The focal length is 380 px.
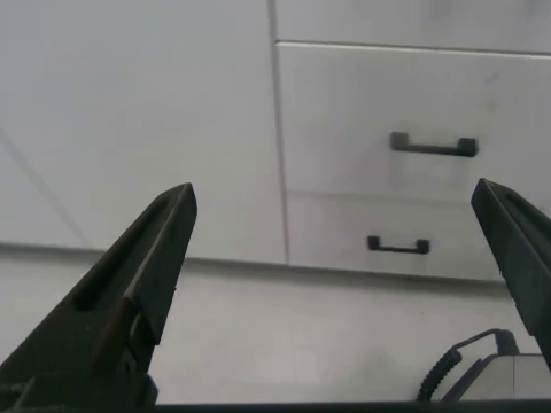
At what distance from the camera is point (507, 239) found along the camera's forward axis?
4.01 inches

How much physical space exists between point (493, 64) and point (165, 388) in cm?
67.7

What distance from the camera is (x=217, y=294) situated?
741 mm

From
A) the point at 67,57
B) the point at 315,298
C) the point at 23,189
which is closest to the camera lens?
the point at 67,57

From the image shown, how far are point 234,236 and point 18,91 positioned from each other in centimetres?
32.2

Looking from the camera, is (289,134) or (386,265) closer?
(289,134)

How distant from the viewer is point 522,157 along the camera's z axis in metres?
0.422

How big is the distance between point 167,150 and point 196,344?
38.9 centimetres

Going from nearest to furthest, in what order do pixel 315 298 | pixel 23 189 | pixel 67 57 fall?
pixel 67 57 → pixel 23 189 → pixel 315 298

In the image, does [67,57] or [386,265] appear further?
[386,265]

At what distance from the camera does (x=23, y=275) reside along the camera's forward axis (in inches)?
31.38

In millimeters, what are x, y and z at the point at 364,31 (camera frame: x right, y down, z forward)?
(81, -158, 333)

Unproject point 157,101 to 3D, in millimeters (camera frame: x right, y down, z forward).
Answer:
(-126, -113, 415)

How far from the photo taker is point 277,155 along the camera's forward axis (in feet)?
1.499

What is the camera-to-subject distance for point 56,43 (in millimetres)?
374

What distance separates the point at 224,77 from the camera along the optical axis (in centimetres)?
38.5

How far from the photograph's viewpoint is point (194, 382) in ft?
2.142

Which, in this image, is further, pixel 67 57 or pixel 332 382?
pixel 332 382

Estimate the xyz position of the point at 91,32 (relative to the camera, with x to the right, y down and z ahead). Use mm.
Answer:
(-170, -161, 363)

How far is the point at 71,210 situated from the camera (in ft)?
1.903

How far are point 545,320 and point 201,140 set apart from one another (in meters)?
0.411

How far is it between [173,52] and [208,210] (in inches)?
9.37

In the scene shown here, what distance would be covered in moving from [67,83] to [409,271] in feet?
1.842
